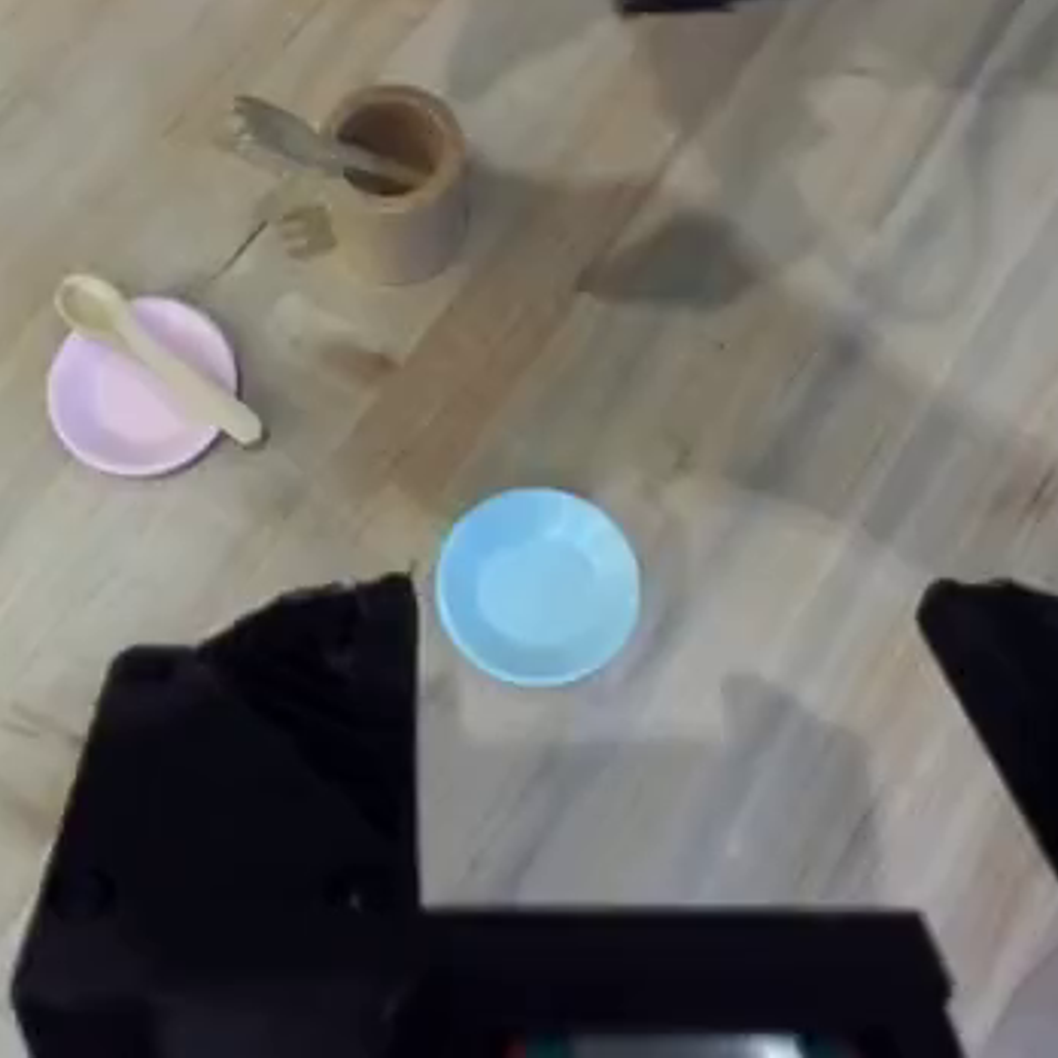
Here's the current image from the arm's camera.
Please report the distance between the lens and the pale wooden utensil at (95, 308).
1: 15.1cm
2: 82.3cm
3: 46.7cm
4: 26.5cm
3
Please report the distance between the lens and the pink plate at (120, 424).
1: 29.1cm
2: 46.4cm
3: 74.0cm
2
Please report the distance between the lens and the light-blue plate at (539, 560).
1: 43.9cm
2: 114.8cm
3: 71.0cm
1
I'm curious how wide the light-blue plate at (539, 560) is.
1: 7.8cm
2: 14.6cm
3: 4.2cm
1
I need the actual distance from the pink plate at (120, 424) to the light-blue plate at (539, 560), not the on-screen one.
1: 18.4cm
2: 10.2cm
1
